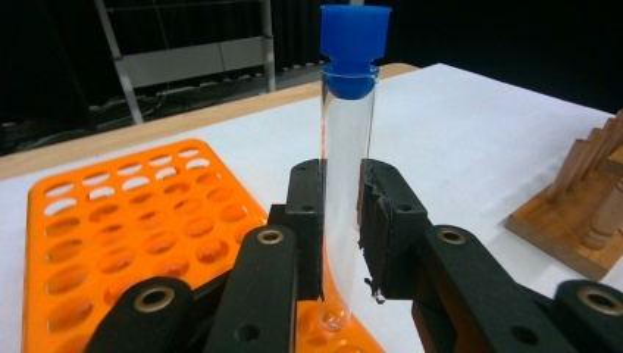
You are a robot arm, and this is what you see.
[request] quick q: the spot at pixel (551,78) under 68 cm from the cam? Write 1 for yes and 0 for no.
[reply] 0
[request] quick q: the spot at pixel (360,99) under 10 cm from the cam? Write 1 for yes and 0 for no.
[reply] 1
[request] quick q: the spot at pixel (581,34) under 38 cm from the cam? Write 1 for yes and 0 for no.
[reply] 0
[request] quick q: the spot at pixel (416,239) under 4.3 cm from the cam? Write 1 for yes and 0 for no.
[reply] 0
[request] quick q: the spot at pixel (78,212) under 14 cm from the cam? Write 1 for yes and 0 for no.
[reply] 0
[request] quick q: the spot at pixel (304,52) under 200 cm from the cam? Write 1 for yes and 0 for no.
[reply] 0
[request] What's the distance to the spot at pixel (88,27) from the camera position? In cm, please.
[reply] ~166.9 cm
